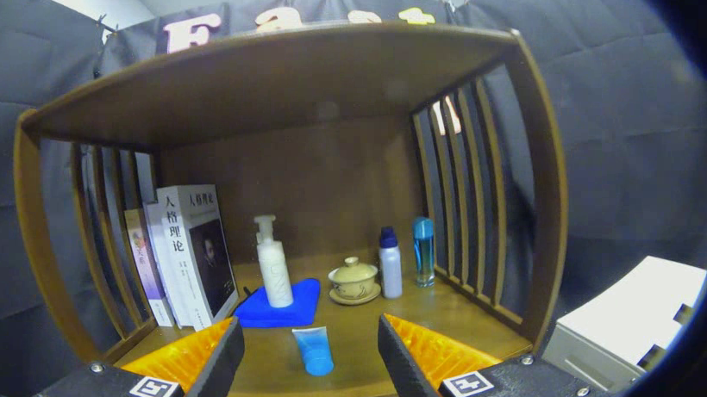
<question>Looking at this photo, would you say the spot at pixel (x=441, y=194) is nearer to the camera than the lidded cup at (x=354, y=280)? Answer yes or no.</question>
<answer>no</answer>
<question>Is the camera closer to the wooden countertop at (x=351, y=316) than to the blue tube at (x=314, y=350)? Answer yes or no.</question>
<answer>no</answer>
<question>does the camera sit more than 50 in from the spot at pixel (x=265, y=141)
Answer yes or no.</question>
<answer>no</answer>
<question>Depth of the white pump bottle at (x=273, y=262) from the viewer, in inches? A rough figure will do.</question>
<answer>17 in</answer>
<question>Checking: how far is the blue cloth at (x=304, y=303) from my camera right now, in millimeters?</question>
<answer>426 mm</answer>
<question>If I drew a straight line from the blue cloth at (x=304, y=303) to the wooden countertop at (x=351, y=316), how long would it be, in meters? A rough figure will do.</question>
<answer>0.08 m</answer>
